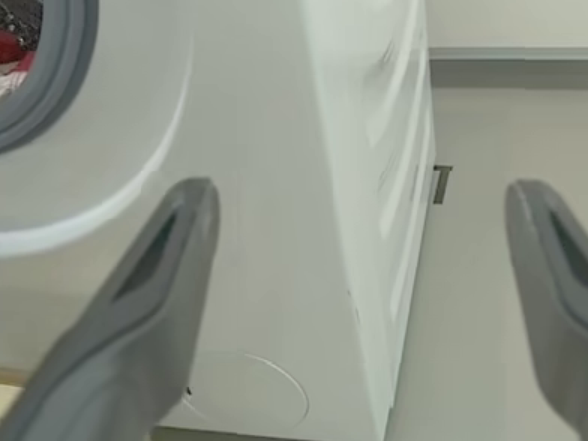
> What's farther from the viewpoint: the spot at pixel 326,203 or the spot at pixel 467,381?
spot at pixel 467,381
> Check whether the distance from the camera to the spot at pixel 320,287 exceeds 64 centimetres.
nope
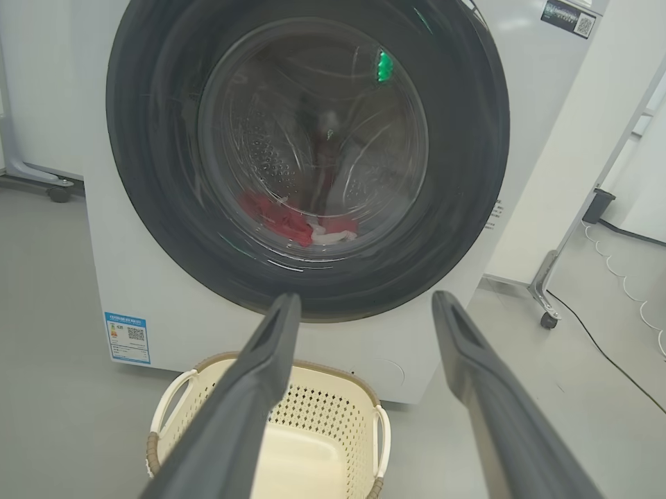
> What's farther from the viewpoint: the spot at pixel 152,51 or the spot at pixel 625,286?
spot at pixel 625,286
> Check whether the distance from the camera to the spot at pixel 486,293 exceeds 60 centimetres.
yep
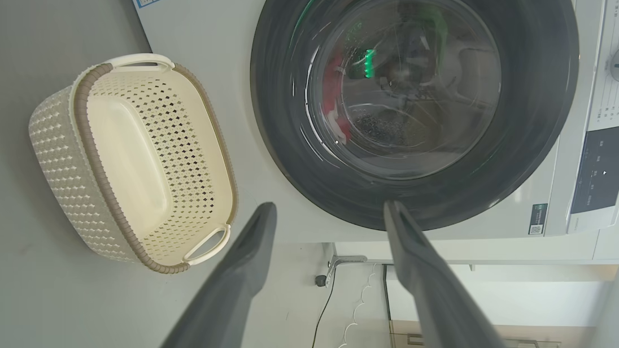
> What's farther from the viewpoint: the spot at pixel 216,17 or the spot at pixel 395,5?
spot at pixel 216,17
> Check whether the distance from the camera to the spot at pixel 382,160 exceeds 70 centimetres.
nope
